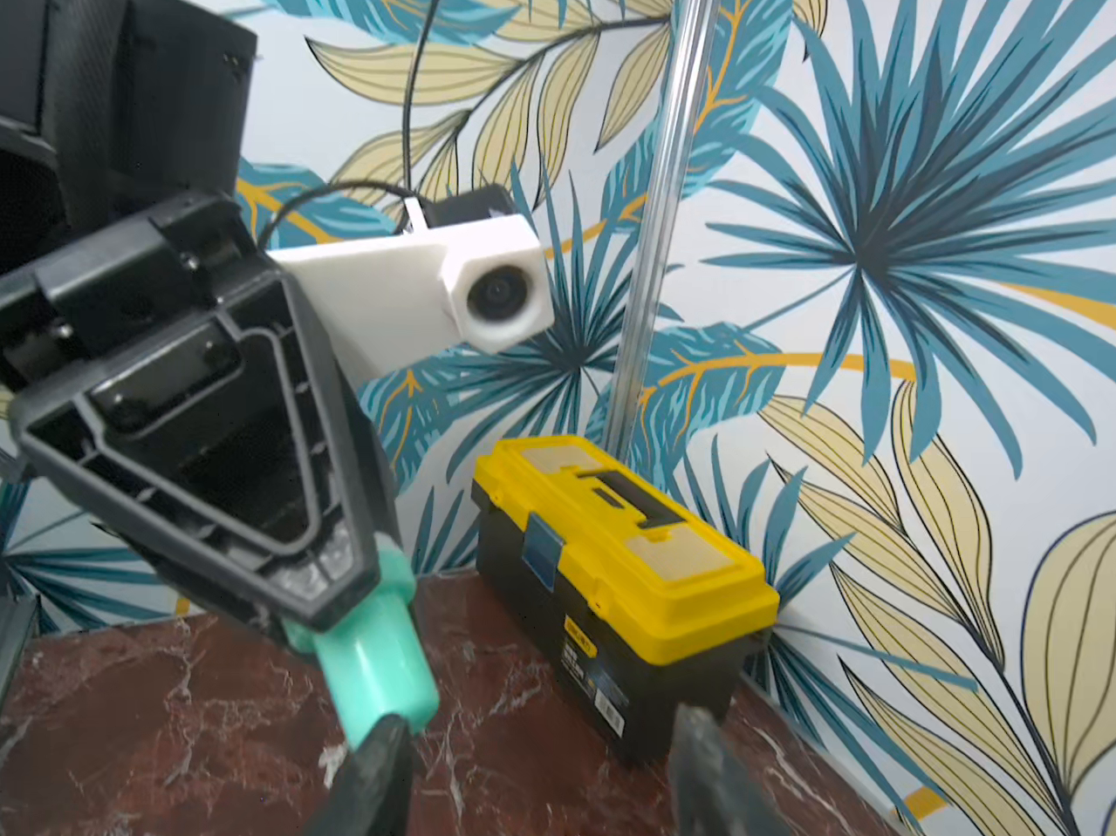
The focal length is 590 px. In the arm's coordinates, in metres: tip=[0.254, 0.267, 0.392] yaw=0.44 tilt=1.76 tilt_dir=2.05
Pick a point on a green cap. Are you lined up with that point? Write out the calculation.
Green cap: at (370, 655)
Where the gripper would land if it went straight down: below the picture
Offset right in the picture ≈ -0.033 m
Offset up in the picture ≈ 0.015 m
Picture right, in the arm's axes = (cos(yaw), sin(yaw)) = (cos(0.44), sin(0.44)) = (0.905, 0.426)
Picture up, in the arm's axes = (-sin(yaw), cos(yaw)) = (-0.426, 0.905)
Move = offset right × picture right + offset up × picture up = -0.033 × (0.905, 0.426) + 0.015 × (-0.426, 0.905) = (-0.036, 0.000) m
New position = tip + move = (0.254, 0.267) + (-0.036, 0.000) = (0.218, 0.267) m
Distance to move = √((-0.036)² + 0.000²) = 0.036 m
Lined up (within 0.02 m)? 0.036 ≥ 0.02, so no
